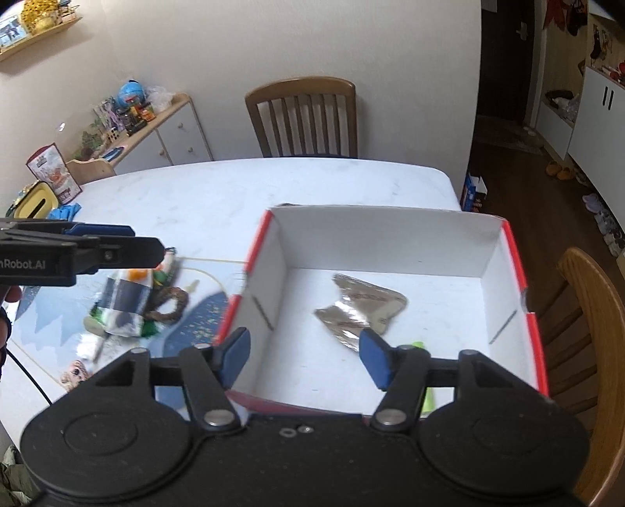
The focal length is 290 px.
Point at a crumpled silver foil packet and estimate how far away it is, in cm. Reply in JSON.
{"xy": [359, 308], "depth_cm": 31.0}
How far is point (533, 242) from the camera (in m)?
1.268
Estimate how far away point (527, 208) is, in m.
1.437
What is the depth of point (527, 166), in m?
1.711
